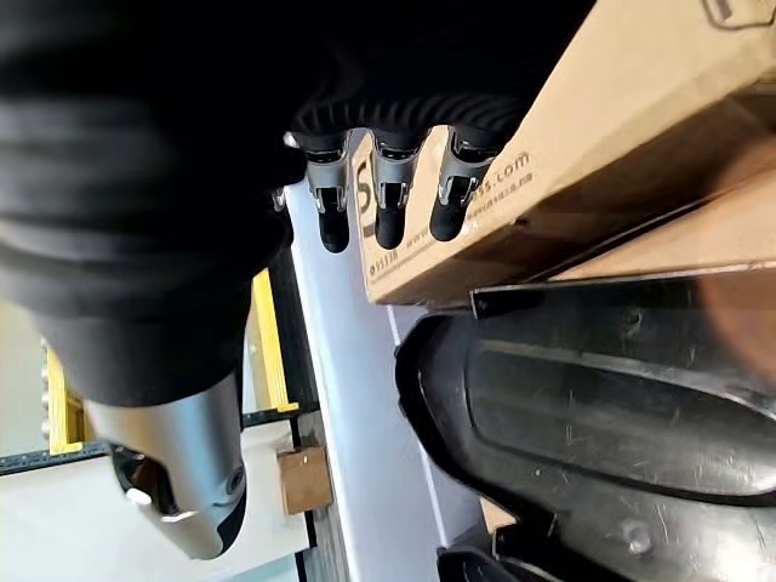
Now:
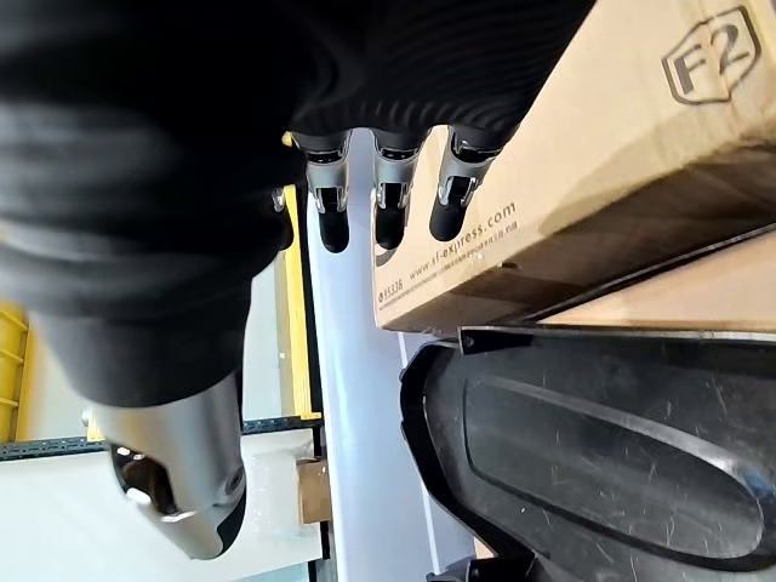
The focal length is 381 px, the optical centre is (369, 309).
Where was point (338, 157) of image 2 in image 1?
on the gripper
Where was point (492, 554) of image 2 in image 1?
[514, 519]
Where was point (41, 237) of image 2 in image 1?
on the gripper
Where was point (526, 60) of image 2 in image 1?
on the gripper
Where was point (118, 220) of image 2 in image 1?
on the gripper
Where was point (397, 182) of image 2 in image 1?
on the gripper
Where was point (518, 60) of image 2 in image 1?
on the gripper
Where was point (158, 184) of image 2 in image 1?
on the gripper
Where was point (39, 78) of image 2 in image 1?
on the gripper
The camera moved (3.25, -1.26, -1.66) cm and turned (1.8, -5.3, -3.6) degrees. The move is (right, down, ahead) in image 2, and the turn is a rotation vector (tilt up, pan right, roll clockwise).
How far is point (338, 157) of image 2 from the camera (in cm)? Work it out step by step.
In image 1: it moves with the camera, so can't triangulate
Depth by eye: about 13.3 cm
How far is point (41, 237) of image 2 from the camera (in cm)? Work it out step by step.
In image 1: it moves with the camera, so can't triangulate
Depth by eye: about 4.9 cm
